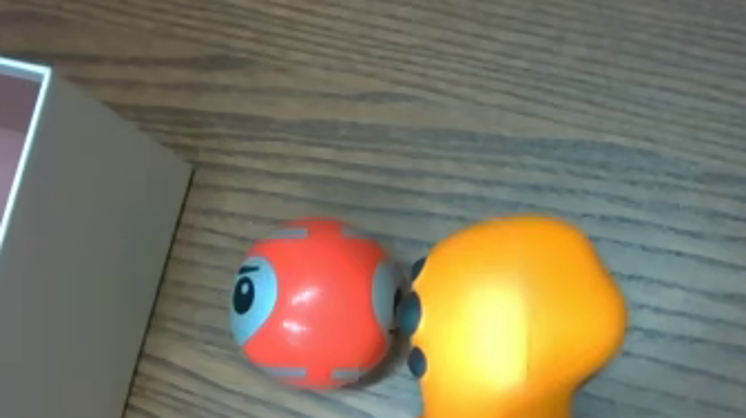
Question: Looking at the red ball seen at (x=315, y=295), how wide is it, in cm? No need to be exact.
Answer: 5 centimeters

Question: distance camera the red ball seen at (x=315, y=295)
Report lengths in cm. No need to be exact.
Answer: 23 centimeters

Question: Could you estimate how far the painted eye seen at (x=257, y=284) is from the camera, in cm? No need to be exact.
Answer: 23 centimeters

